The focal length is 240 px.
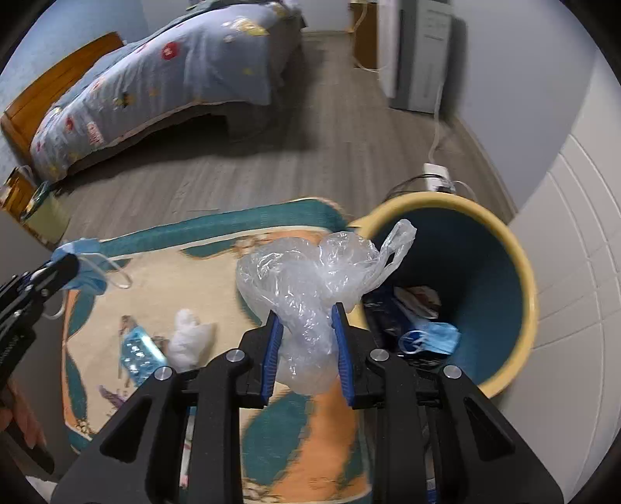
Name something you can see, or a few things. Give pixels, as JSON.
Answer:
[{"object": "crumpled clear plastic bag", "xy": [310, 271]}, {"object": "yellow-rimmed bin", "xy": [524, 278]}]

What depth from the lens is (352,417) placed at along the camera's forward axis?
193 mm

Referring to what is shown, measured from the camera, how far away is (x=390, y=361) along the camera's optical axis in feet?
0.24

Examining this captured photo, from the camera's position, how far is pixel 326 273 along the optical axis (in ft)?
0.38

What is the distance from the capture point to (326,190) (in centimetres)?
65.6

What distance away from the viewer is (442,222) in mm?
295

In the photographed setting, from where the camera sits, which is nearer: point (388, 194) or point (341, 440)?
point (341, 440)

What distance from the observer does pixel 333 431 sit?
18.4 centimetres

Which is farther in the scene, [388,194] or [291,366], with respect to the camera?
[388,194]

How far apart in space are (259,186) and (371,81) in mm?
1002

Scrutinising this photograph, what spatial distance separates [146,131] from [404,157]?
105.9 centimetres

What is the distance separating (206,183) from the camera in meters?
0.73

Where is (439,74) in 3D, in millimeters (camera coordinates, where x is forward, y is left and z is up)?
(664, -548, 749)

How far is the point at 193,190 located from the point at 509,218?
100.0cm

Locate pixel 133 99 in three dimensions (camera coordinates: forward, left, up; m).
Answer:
(0.616, 0.704, 0.628)

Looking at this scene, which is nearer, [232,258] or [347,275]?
[347,275]

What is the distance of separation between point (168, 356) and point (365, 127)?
923mm

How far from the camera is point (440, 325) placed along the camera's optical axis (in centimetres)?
36.4
